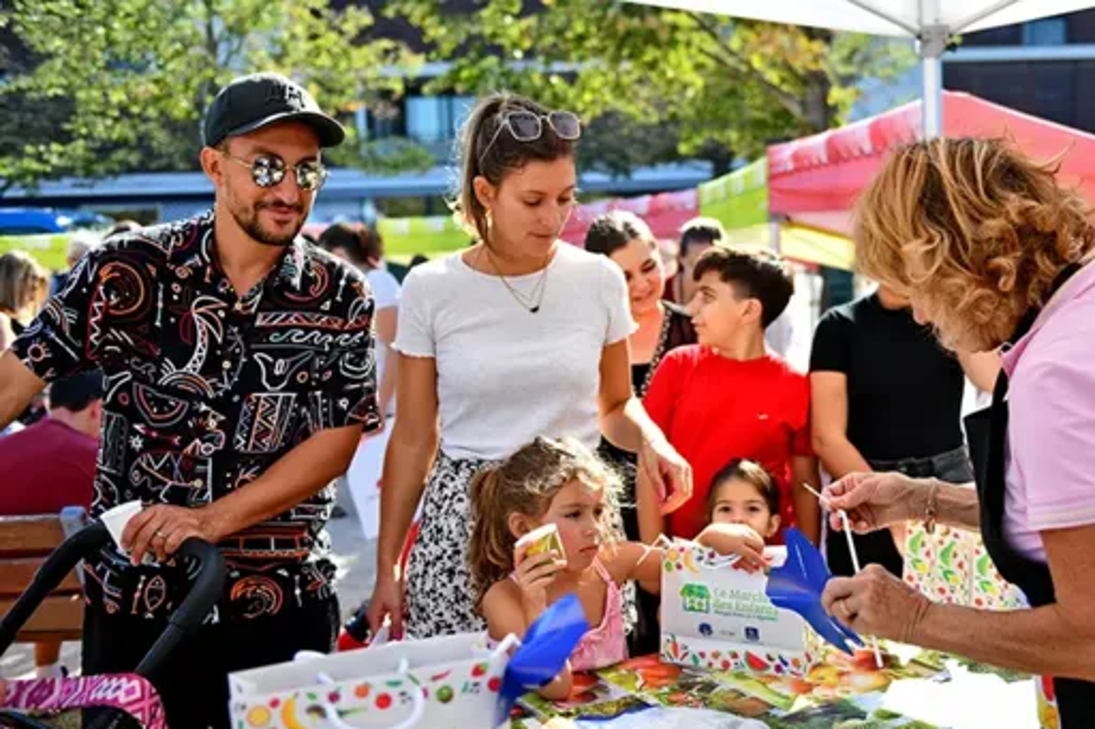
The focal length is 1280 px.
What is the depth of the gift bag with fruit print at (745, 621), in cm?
255.9
